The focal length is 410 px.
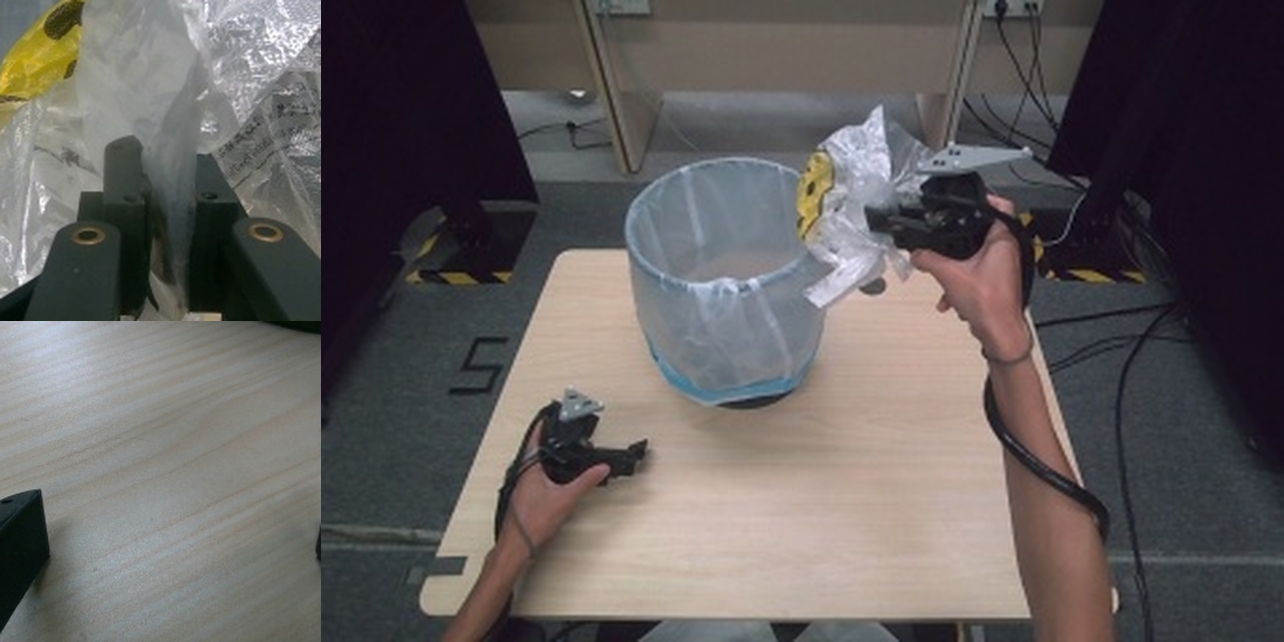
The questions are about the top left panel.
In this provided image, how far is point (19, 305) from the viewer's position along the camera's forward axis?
62 mm

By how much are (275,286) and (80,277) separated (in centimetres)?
2.9

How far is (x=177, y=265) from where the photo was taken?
86mm

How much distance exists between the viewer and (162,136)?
0.09 m

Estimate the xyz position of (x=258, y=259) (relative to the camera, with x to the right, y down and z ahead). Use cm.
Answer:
(1.5, 1.6, 6.8)

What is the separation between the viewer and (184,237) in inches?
3.31

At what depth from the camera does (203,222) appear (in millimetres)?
81

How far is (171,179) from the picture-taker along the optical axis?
8.6 cm

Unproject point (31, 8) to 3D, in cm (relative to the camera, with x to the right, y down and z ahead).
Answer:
(-10.6, -12.4, 31.8)

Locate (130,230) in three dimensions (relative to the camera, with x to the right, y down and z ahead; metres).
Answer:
(-0.006, 0.013, 0.079)

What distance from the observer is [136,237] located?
0.08 m

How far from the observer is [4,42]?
0.33 meters

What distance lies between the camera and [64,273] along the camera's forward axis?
2.45 inches
